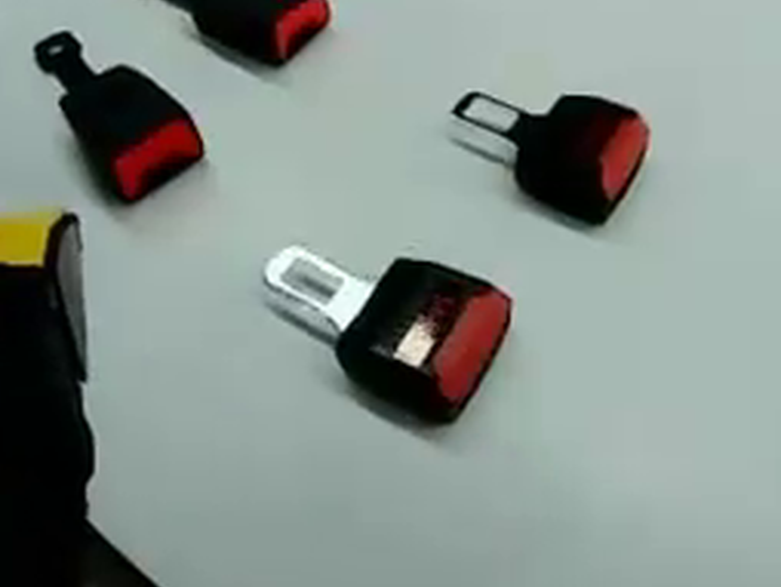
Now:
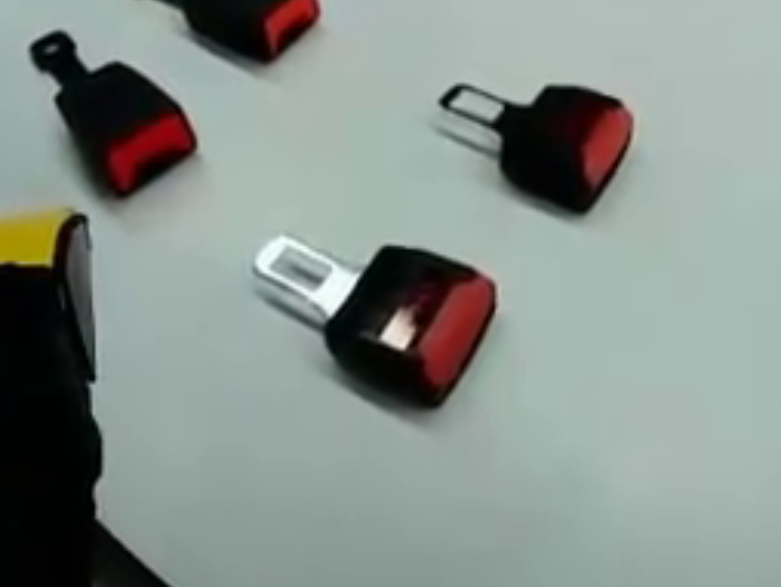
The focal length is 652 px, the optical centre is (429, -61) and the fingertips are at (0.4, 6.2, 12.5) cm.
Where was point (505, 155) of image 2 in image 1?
[520, 165]
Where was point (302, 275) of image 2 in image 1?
[313, 287]
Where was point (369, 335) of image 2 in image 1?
[382, 350]
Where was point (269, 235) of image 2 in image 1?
[279, 245]
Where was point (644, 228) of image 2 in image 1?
[658, 240]
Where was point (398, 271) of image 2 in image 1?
[412, 284]
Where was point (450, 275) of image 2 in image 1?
[465, 288]
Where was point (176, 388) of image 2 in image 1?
[182, 399]
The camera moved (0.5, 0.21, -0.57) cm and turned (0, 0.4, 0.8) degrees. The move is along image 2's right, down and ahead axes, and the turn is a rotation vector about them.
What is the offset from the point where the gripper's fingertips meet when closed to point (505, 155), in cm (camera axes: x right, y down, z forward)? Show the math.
In image 1: (520, 165)
Lens distortion: small
Without the rotation = (520, 165) rotated by (0, -0.4, -0.8) degrees = (519, 164)
Shift in x = 519 − 505 = 14 px
Pixels from centre = 519 − 429 = 90 px
Depth = (focal length × move right − pixels from centre × move ahead) / shift = (652 × 0.5 − 90 × (-0.57)) / 14 = (326 − (-51.3)) / 14 = 377.3 / 14 = 26.9 cm
Right of the camera ≈ 3.3 cm
Down from the camera ≈ 9.3 cm
Offset = (right, down, depth) − fingertips = (3.3, 9.3, 26.9) − (0.4, 6.2, 12.5) = (2.9, 3.1, 14.4) cm
Between the fingers? no
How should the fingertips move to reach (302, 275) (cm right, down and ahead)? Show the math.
In image 1: (313, 287)
Lens distortion: too large to triangulate
Estimated depth ≈ 22.9 cm
Right of the camera ≈ -5.0 cm
Down from the camera ≈ 13.3 cm
Offset = (right, down, depth) − fingertips = (-5.0, 13.3, 22.9) − (0.4, 6.2, 12.5) = (-5.4, 7.1, 10.4) cm
Between the fingers? no
